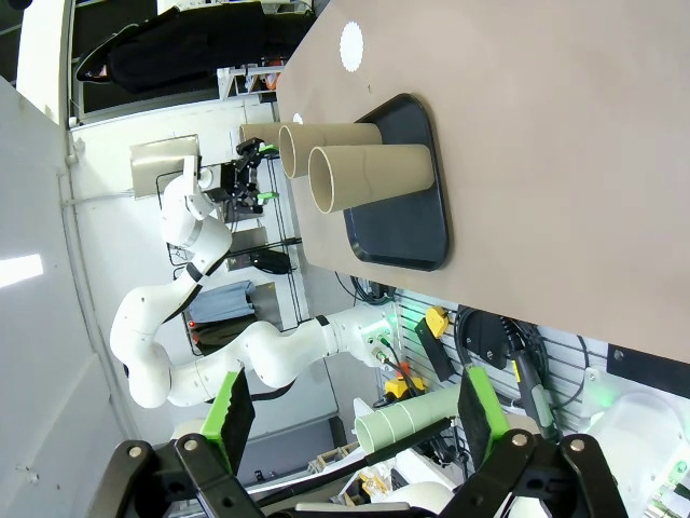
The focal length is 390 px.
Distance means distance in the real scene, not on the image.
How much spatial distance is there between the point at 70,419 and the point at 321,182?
3221mm

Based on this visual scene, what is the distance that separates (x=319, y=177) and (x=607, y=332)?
400 millimetres

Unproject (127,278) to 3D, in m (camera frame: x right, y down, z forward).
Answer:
(-2.429, 0.115, 3.857)

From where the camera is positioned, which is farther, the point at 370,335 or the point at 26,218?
the point at 26,218

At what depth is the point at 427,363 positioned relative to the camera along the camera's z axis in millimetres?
945

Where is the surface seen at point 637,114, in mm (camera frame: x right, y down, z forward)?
(238, -126, 240)

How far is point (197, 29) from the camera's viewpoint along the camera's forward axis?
73.37 inches

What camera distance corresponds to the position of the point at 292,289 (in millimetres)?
4549

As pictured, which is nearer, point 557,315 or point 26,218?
point 557,315

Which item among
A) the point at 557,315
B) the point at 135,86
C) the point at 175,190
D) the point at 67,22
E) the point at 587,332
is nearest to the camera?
the point at 587,332

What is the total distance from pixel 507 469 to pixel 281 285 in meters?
4.517

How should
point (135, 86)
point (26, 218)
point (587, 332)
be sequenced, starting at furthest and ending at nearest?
point (26, 218) > point (135, 86) > point (587, 332)

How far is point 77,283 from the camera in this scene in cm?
343.1

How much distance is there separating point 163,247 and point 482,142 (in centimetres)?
418.0

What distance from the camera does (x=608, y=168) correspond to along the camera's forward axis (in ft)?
0.928

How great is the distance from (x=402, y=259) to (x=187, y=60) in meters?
2.143

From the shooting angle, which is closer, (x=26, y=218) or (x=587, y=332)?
(x=587, y=332)

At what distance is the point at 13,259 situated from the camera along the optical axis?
6.902 feet

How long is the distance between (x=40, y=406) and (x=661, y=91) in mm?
3247

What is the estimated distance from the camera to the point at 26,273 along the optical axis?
7.530 ft

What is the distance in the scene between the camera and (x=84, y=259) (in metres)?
3.656

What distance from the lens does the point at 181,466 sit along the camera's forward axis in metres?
0.091

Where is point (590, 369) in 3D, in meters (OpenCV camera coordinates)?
(0.356, 0.148, 0.485)
